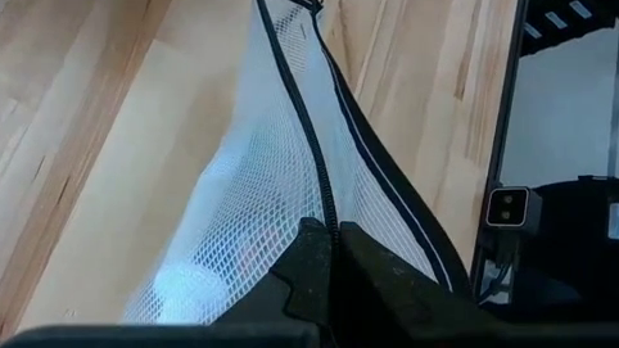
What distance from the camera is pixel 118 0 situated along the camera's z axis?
1.002 feet

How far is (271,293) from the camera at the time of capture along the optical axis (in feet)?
0.219

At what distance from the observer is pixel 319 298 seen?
0.066 m

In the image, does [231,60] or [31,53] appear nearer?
[31,53]

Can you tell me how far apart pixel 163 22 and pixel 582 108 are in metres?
2.423

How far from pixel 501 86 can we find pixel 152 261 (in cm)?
45.2

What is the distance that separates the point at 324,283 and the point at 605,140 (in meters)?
2.700

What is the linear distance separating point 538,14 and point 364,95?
1.627 feet

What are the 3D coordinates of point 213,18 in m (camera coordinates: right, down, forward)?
(-0.081, -0.130, 0.343)

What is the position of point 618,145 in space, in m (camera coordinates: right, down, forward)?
(1.688, -0.155, 2.315)

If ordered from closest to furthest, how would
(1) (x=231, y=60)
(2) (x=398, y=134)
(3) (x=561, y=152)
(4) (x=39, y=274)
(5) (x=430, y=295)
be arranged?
1. (5) (x=430, y=295)
2. (4) (x=39, y=274)
3. (1) (x=231, y=60)
4. (2) (x=398, y=134)
5. (3) (x=561, y=152)

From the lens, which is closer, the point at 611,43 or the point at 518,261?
the point at 518,261

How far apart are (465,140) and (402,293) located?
0.446 metres

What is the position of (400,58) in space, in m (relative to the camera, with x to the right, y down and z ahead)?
(0.096, -0.123, 0.443)

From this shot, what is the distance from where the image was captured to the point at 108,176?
0.953 ft

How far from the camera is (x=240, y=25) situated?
0.354 m

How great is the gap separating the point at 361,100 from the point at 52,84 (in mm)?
265

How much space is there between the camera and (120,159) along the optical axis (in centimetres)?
29.6

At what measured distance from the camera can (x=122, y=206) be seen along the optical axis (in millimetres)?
293

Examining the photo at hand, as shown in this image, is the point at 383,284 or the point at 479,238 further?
the point at 479,238

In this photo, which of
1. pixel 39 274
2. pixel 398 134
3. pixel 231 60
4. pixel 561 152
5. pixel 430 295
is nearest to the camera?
pixel 430 295

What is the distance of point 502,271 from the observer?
17.90 inches

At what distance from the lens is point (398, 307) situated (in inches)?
2.49
